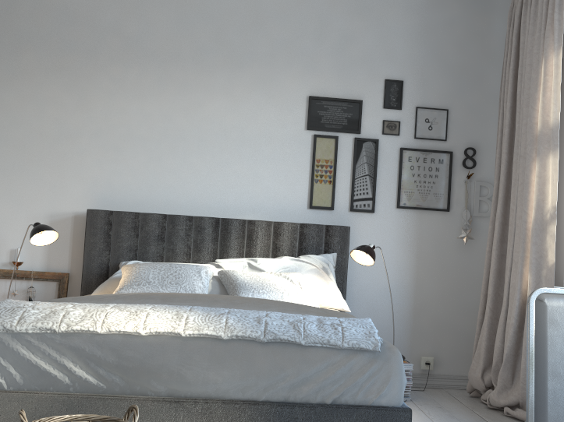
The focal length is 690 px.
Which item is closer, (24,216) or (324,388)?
(324,388)

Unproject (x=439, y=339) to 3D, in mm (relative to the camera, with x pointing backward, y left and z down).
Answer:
(-4637, -1072, 879)

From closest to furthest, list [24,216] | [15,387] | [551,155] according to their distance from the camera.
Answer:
[15,387]
[551,155]
[24,216]

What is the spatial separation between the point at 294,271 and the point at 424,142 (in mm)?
1328

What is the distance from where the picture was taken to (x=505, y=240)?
4.21 metres

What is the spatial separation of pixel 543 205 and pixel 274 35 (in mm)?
2125

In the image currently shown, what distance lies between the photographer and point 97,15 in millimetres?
4674

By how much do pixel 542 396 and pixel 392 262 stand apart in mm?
3068

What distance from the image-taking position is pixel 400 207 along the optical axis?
183 inches

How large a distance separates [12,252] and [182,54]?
171 cm

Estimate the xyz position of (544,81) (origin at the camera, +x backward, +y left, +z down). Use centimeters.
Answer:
(-378, -145, -72)

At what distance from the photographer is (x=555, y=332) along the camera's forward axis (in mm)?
1638

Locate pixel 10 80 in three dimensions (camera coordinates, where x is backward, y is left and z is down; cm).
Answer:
(-463, 176, -85)

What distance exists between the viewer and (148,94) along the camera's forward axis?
4.66m

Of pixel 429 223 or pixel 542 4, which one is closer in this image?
pixel 542 4

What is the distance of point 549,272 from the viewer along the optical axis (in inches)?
143

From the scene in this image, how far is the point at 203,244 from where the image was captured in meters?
4.45

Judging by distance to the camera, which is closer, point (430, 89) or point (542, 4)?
point (542, 4)

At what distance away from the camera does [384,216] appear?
4.67m

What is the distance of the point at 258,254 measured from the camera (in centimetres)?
446

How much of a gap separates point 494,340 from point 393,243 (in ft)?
3.08

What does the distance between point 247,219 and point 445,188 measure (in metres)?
1.36

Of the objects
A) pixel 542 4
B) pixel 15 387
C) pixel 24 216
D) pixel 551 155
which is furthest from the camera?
pixel 24 216
